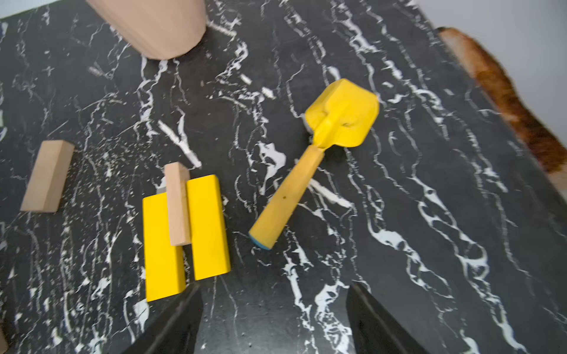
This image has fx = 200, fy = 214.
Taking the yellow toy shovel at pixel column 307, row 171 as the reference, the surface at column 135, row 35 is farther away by 1.4 inches.
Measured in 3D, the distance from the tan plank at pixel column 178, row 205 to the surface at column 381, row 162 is 8.4 inches.
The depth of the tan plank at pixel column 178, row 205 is 7.5 inches.
